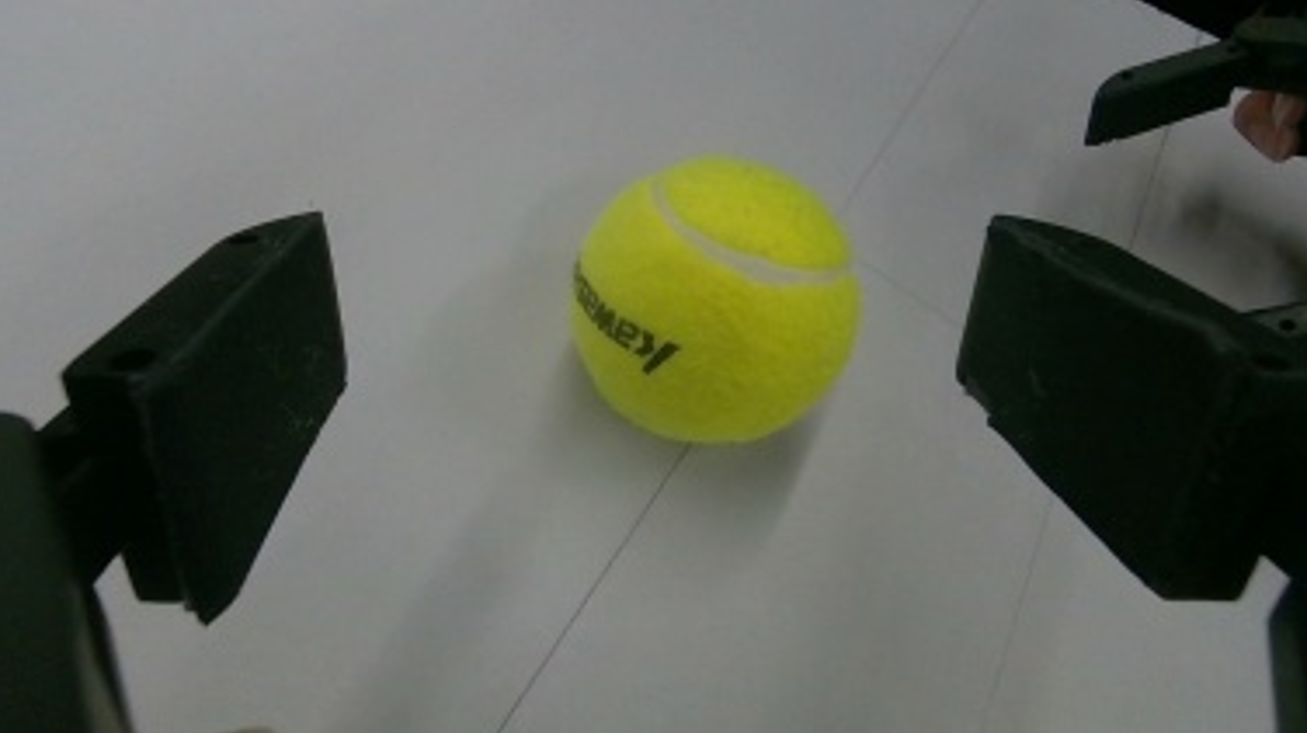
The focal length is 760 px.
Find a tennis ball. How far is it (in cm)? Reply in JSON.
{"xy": [714, 310], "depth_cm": 14.7}
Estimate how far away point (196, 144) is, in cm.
21.2
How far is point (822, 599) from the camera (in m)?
0.180
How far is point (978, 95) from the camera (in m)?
0.299
